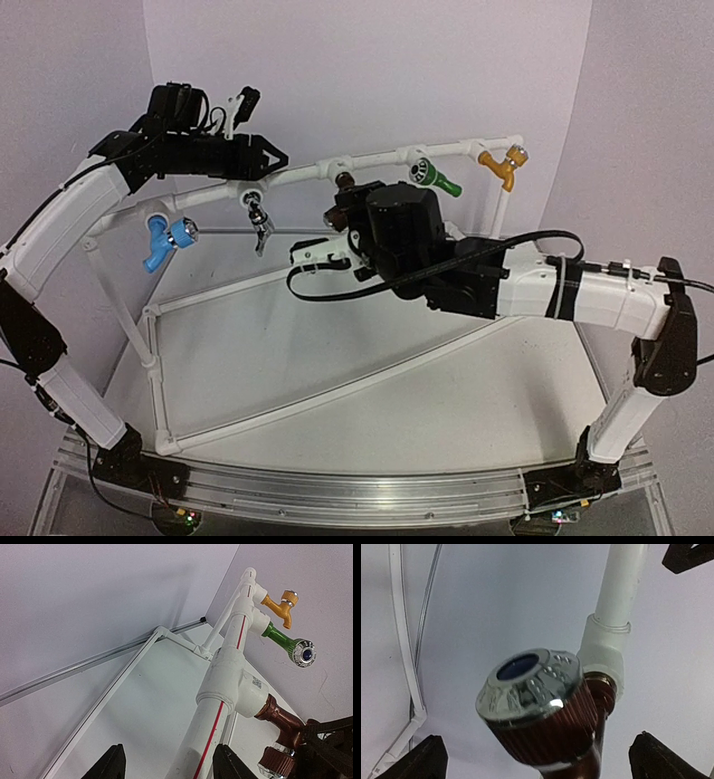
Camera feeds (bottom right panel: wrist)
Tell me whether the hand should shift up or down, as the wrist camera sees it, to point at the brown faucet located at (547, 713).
Up

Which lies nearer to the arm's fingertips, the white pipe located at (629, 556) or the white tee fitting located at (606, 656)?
The white tee fitting

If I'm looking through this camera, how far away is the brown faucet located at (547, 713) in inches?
~2.6 inches

